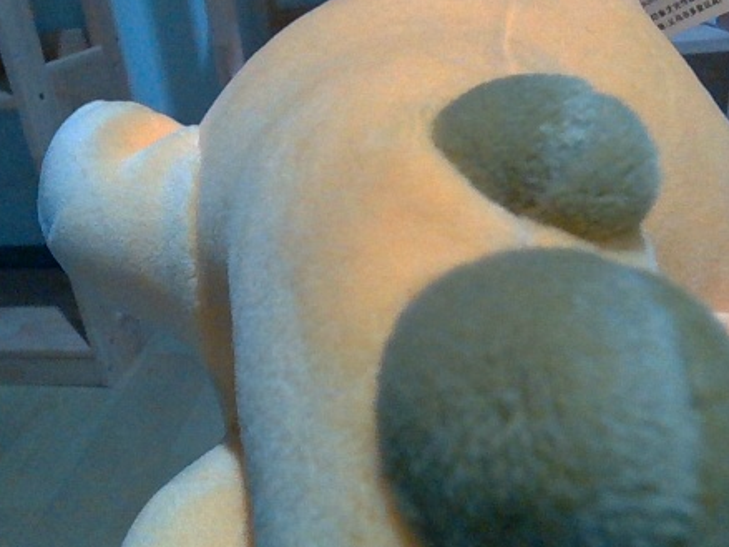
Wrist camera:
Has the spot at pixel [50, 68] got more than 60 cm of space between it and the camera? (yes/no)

Yes

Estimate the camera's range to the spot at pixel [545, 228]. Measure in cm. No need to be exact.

7 cm

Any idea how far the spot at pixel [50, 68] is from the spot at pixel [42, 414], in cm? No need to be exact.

51 cm

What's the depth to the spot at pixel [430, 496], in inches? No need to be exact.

2 in

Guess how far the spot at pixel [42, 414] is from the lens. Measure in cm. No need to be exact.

99 cm

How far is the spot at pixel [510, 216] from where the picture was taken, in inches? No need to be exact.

3 in

